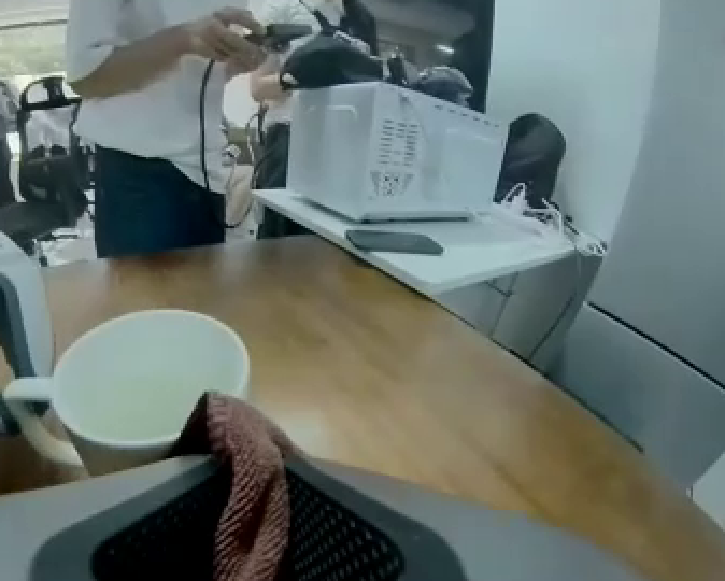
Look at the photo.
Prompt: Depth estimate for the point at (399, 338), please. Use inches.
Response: 14.5 in

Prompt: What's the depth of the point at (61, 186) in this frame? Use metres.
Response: 1.177 m

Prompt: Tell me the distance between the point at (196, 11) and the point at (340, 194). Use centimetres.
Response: 43.1 cm

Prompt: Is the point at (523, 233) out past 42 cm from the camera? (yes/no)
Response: yes

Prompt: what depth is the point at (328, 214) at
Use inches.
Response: 26.9 in

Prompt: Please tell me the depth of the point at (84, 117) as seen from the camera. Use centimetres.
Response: 39.2 cm

